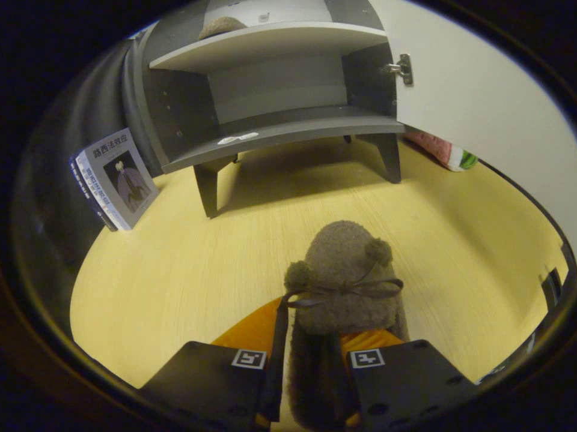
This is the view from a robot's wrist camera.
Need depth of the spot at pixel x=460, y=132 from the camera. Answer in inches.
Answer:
4.7 in
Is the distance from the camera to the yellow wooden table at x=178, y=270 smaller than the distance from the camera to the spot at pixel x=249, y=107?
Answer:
Yes
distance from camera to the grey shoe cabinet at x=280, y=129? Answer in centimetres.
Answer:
25.0 cm
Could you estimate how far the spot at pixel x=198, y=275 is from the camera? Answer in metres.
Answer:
0.229 m
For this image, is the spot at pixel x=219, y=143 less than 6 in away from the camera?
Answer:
No
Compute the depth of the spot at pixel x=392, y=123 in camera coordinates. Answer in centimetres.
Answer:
21.6 cm
